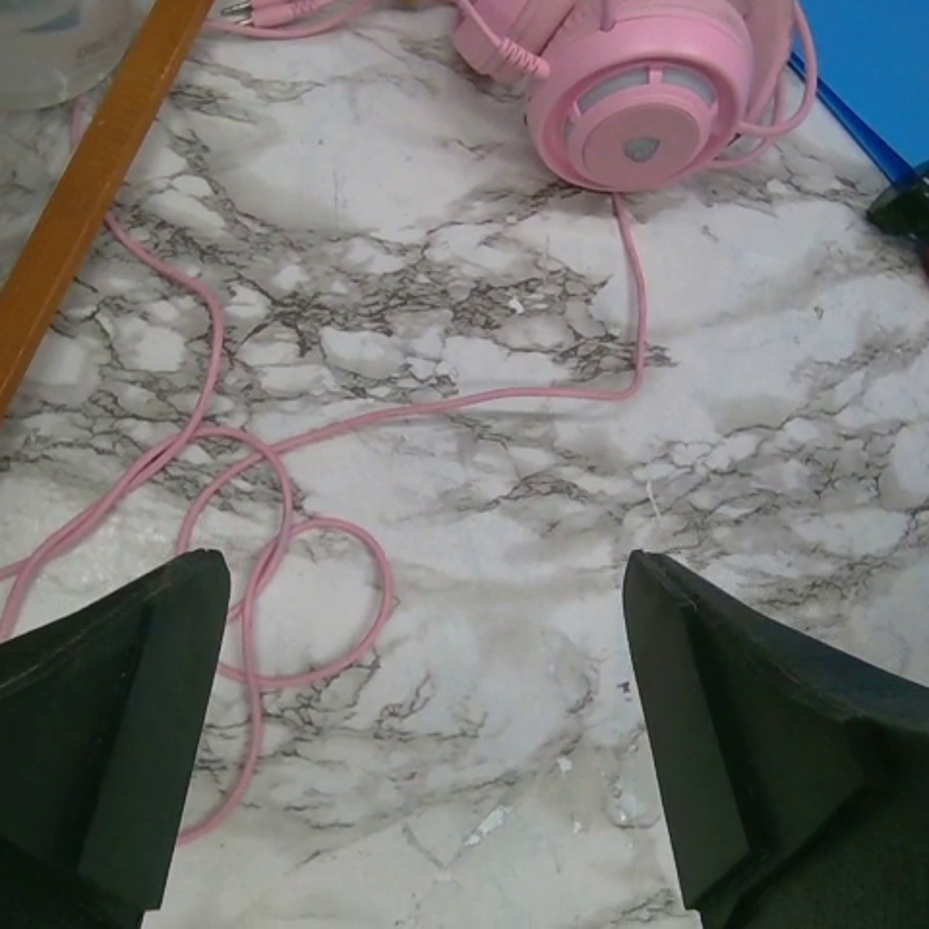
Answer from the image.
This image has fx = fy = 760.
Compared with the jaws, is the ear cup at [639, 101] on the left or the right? right
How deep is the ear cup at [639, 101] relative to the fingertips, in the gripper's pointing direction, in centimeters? 25.2 cm
